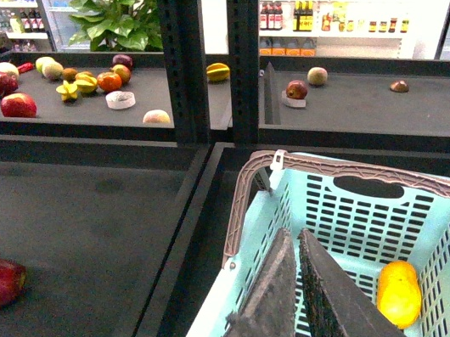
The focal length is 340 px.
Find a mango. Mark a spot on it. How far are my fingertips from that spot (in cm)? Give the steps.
Where the fingertips would meet: at (288, 238), depth: about 10.2 cm
Mango: at (400, 293), depth: about 48.8 cm
Forward = object depth - fingertip depth = 48.8 - 10.2 = 38.6 cm
Right of the fingertips: about 19.6 cm
Down from the fingertips: about 16.2 cm
Total distance = sqrt(forward^2 + right^2 + down^2) = sqrt(38.6^2 + 19.6^2 + 16.2^2) = 46.2 cm
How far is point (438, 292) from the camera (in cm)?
46.0
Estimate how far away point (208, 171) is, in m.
0.769
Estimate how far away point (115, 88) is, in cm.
134.3
